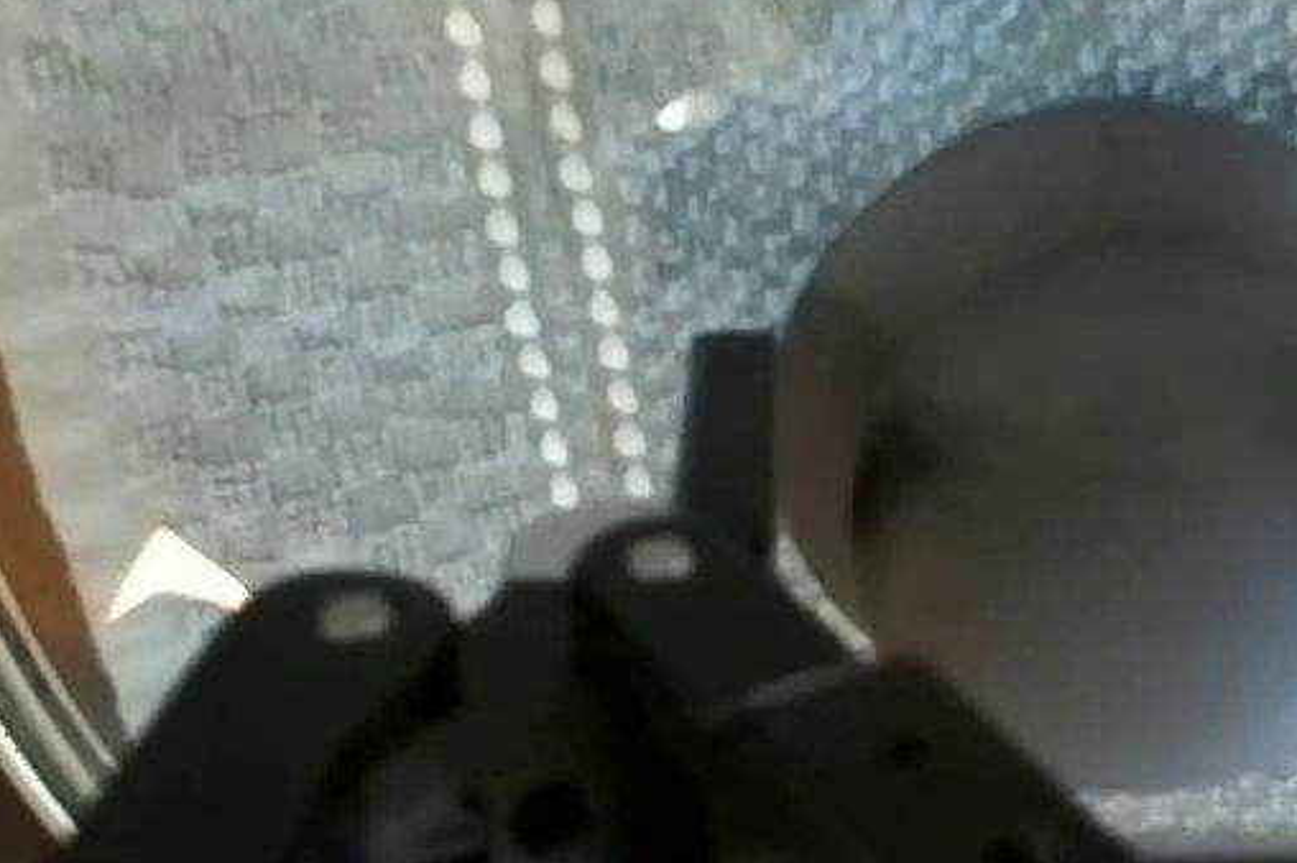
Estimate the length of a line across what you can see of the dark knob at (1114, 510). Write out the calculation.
Actual span ≈ 6.3 cm
Endpoints: (1091, 102), (1131, 793)
Apparent span = √((1131 - 1091)² + (793 - 102)²) = 692 px
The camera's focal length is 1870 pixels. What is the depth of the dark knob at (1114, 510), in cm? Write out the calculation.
Distance from the camera = focal length × actual span / apparent span = 1870 × 6.3 / 692 = 17.0 cm
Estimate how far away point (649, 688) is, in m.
0.109
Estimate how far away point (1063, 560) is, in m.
0.157
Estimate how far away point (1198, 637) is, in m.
0.159
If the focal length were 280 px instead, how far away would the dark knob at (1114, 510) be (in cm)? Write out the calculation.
Distance from the camera = focal length × actual span / apparent span = 280 × 6.3 / 692 = 2.5 cm
